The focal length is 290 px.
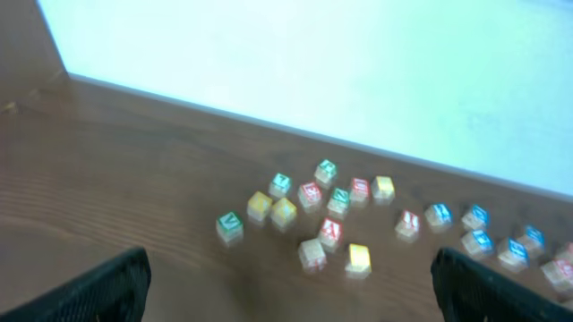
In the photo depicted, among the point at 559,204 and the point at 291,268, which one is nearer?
the point at 291,268

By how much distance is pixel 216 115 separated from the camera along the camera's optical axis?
0.641 meters

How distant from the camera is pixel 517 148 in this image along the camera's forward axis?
609 mm

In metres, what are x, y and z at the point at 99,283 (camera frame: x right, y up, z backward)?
(-0.049, -0.032, -0.074)

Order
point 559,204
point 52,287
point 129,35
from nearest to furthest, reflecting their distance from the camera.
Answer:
point 52,287 < point 129,35 < point 559,204

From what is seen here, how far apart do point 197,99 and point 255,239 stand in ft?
1.169

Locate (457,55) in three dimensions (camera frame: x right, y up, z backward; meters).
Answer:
(0.290, 0.183, -0.496)

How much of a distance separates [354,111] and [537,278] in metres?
0.444

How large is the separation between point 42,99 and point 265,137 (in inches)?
17.96

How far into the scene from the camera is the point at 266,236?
468 mm

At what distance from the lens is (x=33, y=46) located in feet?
1.861

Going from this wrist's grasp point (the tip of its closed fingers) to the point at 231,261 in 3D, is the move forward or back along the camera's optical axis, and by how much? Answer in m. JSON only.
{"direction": "forward", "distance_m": 0.336}

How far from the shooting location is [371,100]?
0.583 m

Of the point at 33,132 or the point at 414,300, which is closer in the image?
the point at 414,300

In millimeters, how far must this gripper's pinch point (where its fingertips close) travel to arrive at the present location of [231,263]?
363

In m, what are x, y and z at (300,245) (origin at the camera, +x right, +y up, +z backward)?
(0.018, -0.128, -0.442)

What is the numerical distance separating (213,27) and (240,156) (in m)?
0.243

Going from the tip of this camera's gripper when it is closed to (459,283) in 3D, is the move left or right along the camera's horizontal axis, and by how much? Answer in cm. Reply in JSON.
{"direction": "right", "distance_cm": 4.7}

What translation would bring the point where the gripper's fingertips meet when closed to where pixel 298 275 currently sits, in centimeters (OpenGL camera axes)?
(1.6, -13.8, -33.9)

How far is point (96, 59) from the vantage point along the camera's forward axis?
2.030 ft

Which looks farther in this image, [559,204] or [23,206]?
[559,204]

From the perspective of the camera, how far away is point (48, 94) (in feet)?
1.951

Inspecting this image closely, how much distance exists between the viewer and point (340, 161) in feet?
2.018

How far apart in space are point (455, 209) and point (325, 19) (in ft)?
1.457

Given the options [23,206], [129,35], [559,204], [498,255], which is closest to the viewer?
[23,206]

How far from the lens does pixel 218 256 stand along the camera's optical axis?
43.3 centimetres

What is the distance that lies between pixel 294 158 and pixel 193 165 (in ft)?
0.642
